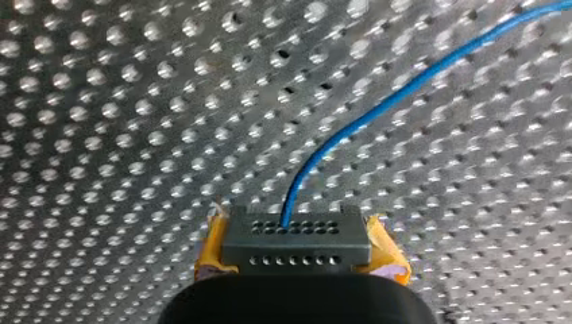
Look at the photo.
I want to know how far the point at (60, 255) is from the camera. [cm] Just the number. 31
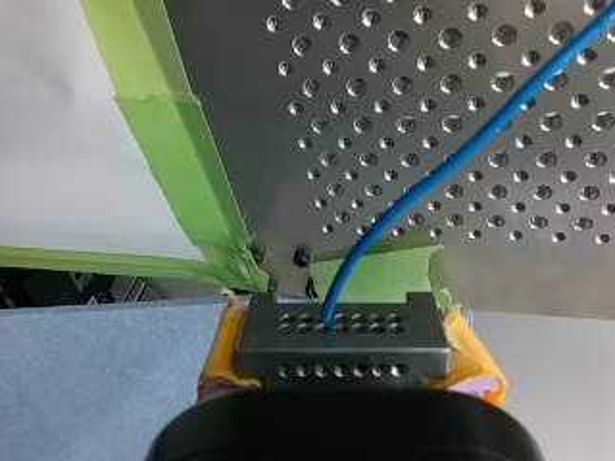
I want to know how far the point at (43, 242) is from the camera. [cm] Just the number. 42
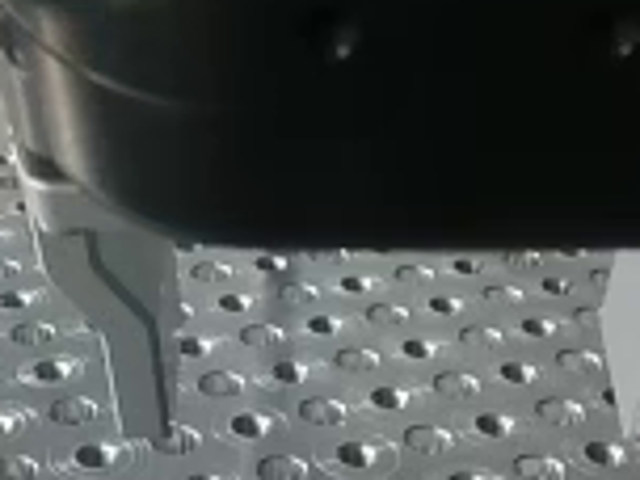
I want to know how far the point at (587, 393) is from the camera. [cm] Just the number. 24
